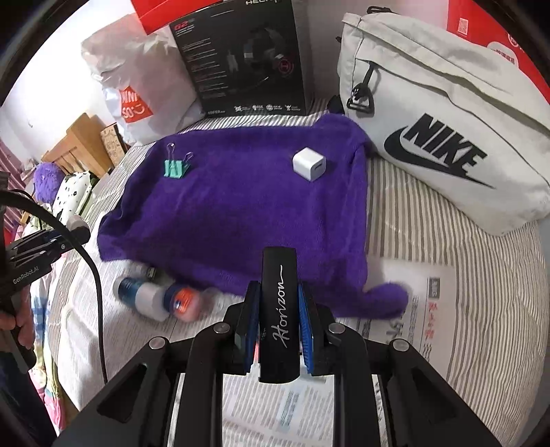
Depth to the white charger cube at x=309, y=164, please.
22.6 centimeters
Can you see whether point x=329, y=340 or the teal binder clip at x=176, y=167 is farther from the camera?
the teal binder clip at x=176, y=167
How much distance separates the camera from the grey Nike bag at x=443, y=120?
14.3 centimeters
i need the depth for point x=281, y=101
31.3 centimeters
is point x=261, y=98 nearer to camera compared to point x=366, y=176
no
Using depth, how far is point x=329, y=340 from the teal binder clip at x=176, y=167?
31.1 centimeters
